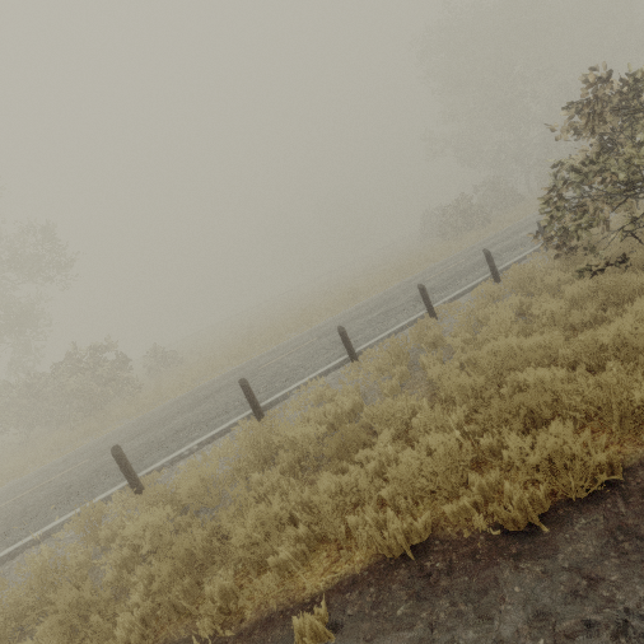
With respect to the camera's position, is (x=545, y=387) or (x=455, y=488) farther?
(x=545, y=387)

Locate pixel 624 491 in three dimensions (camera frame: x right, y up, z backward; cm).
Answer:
(266, -150, -338)

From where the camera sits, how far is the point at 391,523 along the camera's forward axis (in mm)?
3880

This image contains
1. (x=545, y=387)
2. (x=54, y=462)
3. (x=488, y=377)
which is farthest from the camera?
(x=54, y=462)

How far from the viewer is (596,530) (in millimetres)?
3195

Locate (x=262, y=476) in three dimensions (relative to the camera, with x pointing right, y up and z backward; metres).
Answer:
(-0.82, -2.21, -5.92)

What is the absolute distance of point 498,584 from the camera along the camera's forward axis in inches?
125

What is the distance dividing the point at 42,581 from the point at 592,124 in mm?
10287

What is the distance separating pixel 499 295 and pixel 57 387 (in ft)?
69.3

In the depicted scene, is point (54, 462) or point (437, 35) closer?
point (54, 462)

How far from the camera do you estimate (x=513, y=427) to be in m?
4.21

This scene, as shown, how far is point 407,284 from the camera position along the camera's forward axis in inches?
669

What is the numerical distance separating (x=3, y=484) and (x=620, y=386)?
18.3 meters

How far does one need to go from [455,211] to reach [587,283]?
22468 millimetres

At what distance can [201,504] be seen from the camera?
20.3 ft

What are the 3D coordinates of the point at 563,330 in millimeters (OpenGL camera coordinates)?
(4074, -142, -6534)

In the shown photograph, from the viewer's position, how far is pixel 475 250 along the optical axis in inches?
710

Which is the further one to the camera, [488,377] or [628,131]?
[628,131]

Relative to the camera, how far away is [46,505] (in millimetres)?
9394

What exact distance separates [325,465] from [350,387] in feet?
6.95

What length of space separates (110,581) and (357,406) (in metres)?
4.15

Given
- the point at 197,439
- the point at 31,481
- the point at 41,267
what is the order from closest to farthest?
the point at 197,439
the point at 31,481
the point at 41,267
